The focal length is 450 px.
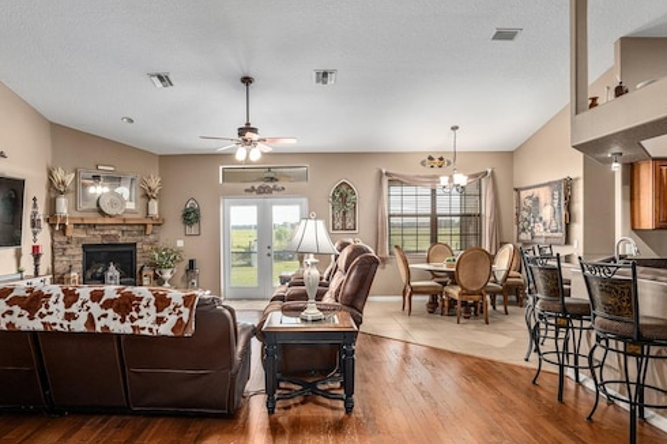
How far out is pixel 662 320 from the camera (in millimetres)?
2992

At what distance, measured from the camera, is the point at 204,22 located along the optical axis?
13.1ft

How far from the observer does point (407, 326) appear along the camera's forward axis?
5.99 metres

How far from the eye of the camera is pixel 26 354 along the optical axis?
2712 mm

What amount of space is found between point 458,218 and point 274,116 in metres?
3.95

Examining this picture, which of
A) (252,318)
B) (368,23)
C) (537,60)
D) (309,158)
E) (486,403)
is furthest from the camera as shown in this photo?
(309,158)

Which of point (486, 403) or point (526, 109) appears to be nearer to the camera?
point (486, 403)

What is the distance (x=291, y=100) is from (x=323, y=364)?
143 inches

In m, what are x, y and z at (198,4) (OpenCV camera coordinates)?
(-1.15, -1.84, 3.75)

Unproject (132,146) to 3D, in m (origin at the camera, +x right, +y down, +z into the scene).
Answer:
(-3.48, -1.31, 7.51)

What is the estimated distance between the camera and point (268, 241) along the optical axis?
8.12m

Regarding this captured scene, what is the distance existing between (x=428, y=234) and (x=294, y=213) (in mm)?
2461

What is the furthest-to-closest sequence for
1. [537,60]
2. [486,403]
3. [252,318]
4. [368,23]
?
[252,318]
[537,60]
[368,23]
[486,403]

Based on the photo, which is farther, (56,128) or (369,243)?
(369,243)

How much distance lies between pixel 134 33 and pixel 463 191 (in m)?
6.15

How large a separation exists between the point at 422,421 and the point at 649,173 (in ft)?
13.0

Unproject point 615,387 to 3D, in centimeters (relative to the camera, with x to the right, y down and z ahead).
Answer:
(212, 125, 358)

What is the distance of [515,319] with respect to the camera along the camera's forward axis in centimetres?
649

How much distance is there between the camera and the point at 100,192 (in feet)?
23.0

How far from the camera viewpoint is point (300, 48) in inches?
179

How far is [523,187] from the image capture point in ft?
26.0

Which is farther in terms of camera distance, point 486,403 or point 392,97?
point 392,97

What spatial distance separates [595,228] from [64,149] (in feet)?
25.3
